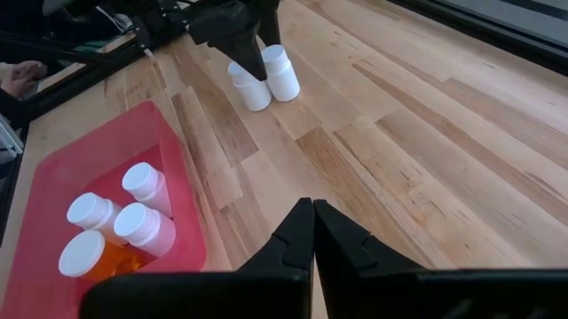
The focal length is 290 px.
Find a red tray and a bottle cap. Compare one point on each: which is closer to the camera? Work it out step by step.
Red tray: at (85, 167), depth ~ 43.0 cm
Bottle cap: at (140, 177), depth ~ 31.0 cm
Comparison: 31.0 < 43.0
Closer to the camera: bottle cap
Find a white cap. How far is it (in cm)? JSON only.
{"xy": [82, 253], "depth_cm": 27.8}
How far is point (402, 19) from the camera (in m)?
0.441
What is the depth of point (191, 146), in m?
0.425
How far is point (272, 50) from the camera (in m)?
0.383
